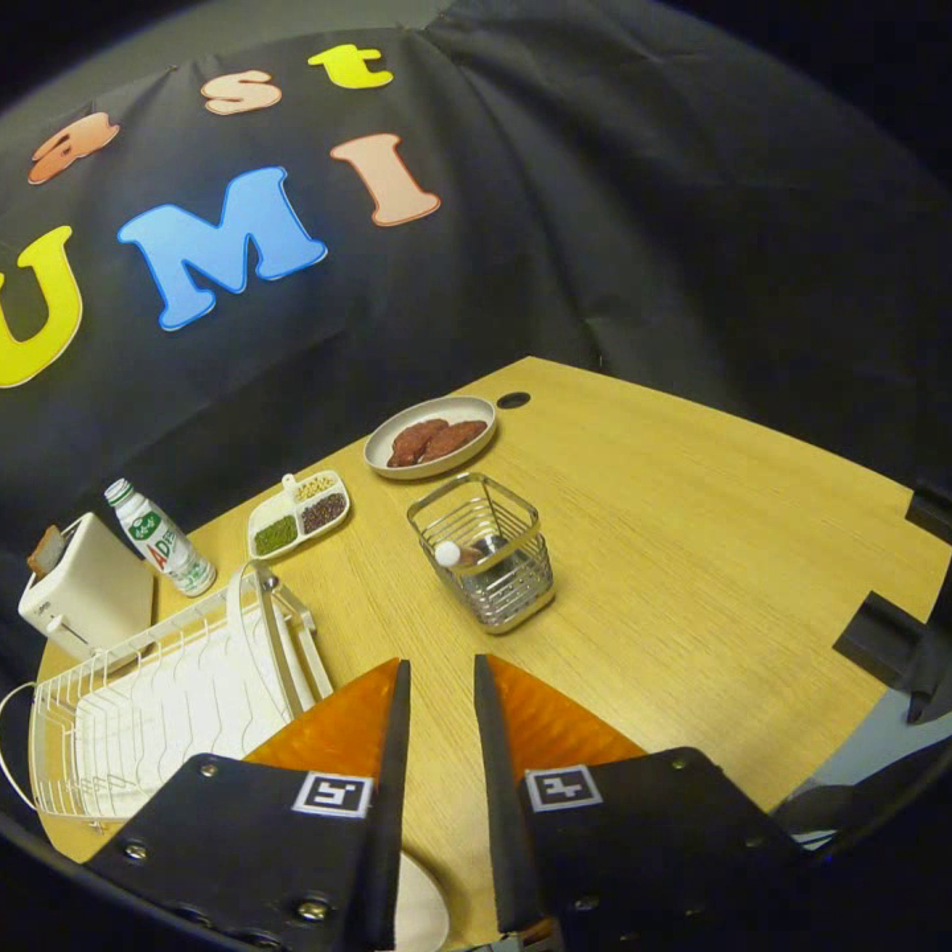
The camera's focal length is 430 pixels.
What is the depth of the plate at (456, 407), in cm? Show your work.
Physical span ≈ 19.5 cm
Edges: (367, 459), (496, 416)
Span in pixels = sqrt((496 - 367)^2 + (459 - 416)^2) = 136 px
Distance = focal length * physical span / span in pixels = 430 * 19.5 / 136 = 61.7 cm
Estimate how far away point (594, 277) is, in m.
0.844
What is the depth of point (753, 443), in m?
0.369
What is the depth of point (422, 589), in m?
0.378
